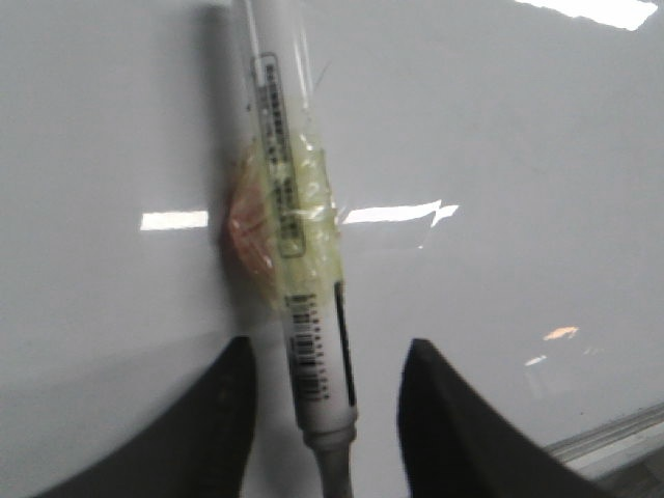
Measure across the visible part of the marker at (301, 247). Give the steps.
Actual span ≈ 1.6 cm
Opposite edges: (270, 253), (338, 241)
Apparent span = √((338 − 270)² + (253 − 241)²) = 69 px
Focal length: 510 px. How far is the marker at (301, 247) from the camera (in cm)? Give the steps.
Distance from the camera = focal length × actual span / apparent span = 510 × 1.6 / 69 = 11.8 cm
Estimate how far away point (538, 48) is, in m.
0.194
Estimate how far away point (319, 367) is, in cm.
11.5
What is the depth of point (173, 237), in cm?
12.6
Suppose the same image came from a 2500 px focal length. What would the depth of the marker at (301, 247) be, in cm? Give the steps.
Distance from the camera = focal length × actual span / apparent span = 2500 × 1.6 / 69 = 58.0 cm
